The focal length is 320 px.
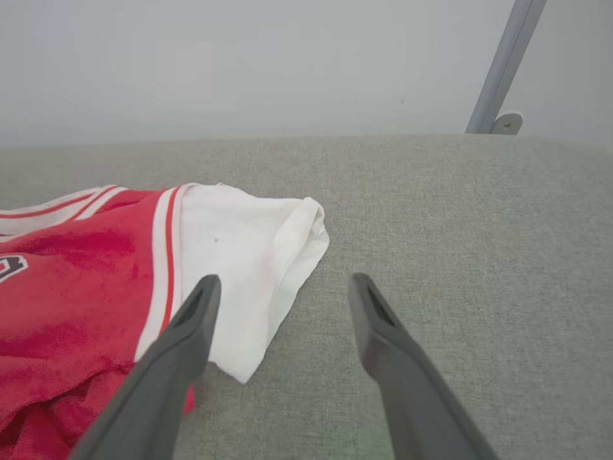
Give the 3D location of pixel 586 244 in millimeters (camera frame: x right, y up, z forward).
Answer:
(204, -10, 244)

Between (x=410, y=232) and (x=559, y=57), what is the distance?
1.387ft

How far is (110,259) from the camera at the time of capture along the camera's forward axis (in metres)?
0.193

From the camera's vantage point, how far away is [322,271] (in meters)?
0.223

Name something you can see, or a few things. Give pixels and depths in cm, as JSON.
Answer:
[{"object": "slanted metal post", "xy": [499, 69], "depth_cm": 45.2}, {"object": "pale wall", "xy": [189, 64], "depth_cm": 41.1}]

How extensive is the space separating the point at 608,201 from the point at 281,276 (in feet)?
0.920

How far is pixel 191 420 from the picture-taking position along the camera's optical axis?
0.555ft

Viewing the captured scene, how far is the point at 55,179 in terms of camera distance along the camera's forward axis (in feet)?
0.971

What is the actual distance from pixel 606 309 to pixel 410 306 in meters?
0.125

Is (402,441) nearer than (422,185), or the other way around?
(402,441)

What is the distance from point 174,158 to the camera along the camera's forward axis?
313 mm

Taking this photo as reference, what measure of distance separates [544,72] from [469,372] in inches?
19.25

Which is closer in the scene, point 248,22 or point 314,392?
point 314,392

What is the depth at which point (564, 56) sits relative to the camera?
458 mm

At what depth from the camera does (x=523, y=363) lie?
0.625 ft

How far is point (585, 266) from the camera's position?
0.233m

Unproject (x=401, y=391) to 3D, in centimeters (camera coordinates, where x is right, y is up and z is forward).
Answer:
(2.2, -3.8, 7.7)

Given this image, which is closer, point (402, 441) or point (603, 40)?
point (402, 441)
